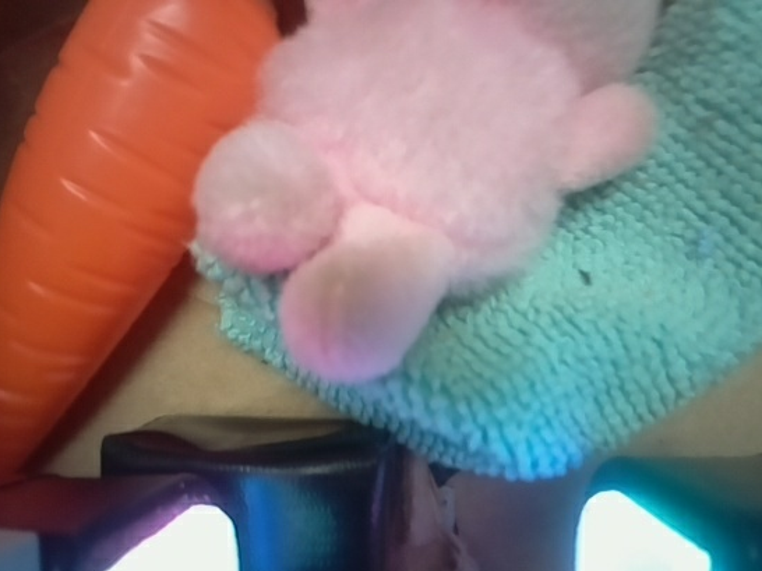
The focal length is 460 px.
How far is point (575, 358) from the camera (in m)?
0.060
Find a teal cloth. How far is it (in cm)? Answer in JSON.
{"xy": [671, 268], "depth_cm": 6.3}
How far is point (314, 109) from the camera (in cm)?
5.3
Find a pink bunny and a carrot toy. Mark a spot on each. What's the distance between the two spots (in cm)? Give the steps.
Pink bunny: pixel (411, 154), depth ≈ 5.3 cm
Carrot toy: pixel (150, 80), depth ≈ 5.7 cm
Gap across the image ≈ 3.5 cm
Depth gap = 5.7 - 5.3 = 0.4 cm
Straight-line distance = √(gap across the image² + depth gap²) = √(3.5² + 0.4²) = 3.5 cm
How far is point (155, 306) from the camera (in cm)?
8.4
